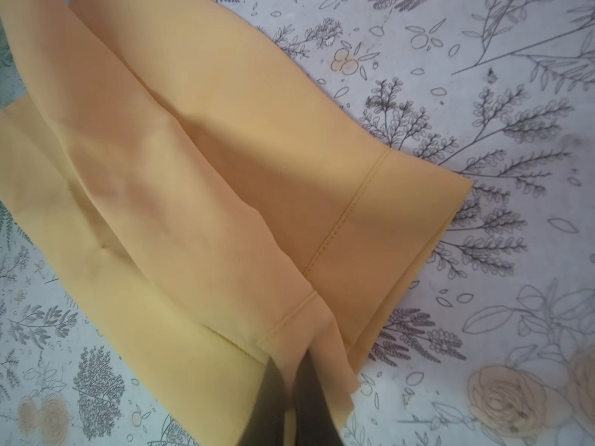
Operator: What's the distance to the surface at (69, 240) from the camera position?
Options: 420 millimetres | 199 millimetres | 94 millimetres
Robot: 199 millimetres
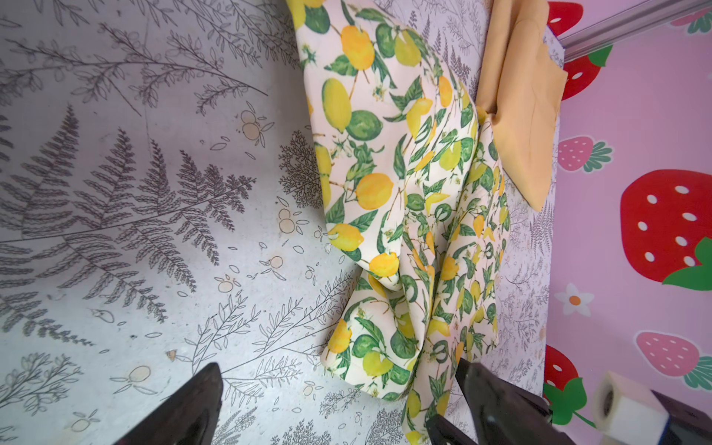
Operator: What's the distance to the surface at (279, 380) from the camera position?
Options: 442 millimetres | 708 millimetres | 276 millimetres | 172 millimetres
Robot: 172 millimetres
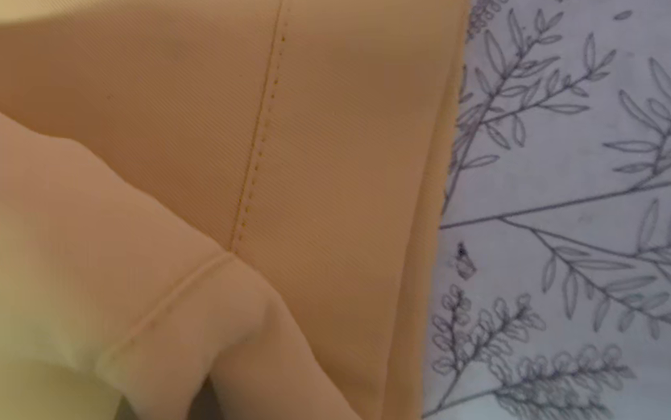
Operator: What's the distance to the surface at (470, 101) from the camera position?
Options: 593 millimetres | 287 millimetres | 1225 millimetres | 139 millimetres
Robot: 139 millimetres
